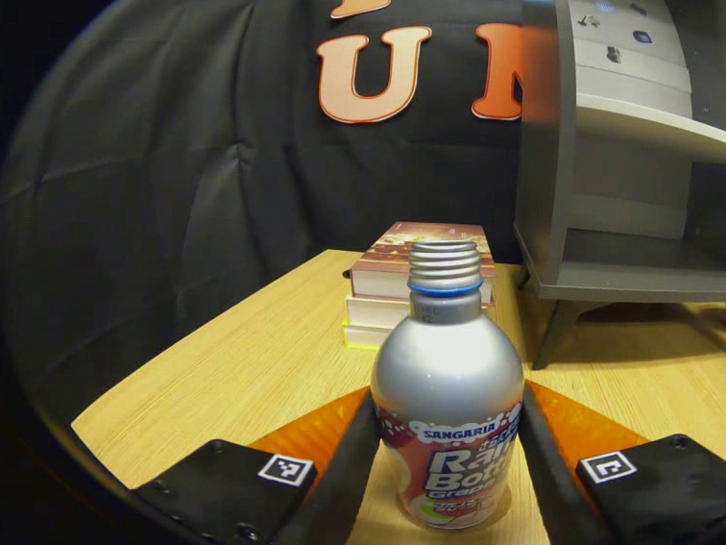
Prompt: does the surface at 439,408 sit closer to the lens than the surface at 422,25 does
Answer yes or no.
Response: Yes.

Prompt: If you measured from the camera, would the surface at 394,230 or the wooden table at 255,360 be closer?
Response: wooden table at 255,360

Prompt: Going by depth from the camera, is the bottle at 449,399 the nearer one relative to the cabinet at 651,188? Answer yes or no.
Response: Yes.

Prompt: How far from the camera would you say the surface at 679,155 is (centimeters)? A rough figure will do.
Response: 27

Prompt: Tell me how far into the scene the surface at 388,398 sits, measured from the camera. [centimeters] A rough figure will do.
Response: 10

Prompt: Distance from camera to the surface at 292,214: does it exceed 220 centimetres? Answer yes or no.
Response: No.

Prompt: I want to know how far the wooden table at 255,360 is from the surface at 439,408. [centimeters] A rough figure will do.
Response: 36

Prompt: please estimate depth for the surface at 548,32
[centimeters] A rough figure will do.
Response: 19

